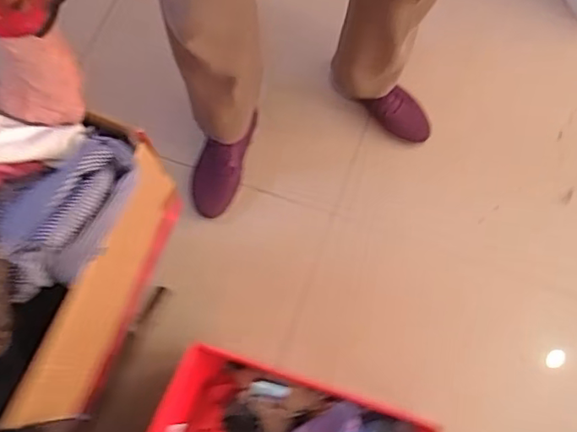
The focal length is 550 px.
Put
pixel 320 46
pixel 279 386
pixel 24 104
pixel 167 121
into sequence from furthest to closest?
pixel 167 121 → pixel 320 46 → pixel 279 386 → pixel 24 104

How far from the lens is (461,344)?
40.65 inches

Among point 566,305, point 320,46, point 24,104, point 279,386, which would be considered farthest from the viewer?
point 320,46

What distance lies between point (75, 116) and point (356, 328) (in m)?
0.638

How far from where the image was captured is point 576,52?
1.083m

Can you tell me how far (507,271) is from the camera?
104.7 cm

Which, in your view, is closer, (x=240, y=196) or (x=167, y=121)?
(x=240, y=196)

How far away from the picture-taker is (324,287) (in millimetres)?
1047

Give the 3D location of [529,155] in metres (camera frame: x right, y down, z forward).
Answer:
(0.499, -0.124, 1.065)

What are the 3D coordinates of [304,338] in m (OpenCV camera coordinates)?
(0.037, 0.228, 1.017)

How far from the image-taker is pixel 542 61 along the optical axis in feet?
3.606

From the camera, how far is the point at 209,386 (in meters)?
0.828

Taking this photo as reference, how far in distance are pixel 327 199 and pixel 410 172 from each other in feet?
0.595

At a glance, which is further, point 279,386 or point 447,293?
point 447,293

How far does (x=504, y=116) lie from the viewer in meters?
1.091

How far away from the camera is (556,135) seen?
1051mm

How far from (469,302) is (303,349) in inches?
13.46

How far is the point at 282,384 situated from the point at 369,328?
10.98 inches

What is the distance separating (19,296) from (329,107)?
27.35 inches

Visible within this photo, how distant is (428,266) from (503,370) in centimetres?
24.9

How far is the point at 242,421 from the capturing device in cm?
81.7

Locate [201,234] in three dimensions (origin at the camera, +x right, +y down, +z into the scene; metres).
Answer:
(-0.154, 0.036, 1.082)

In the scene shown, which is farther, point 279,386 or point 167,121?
point 167,121
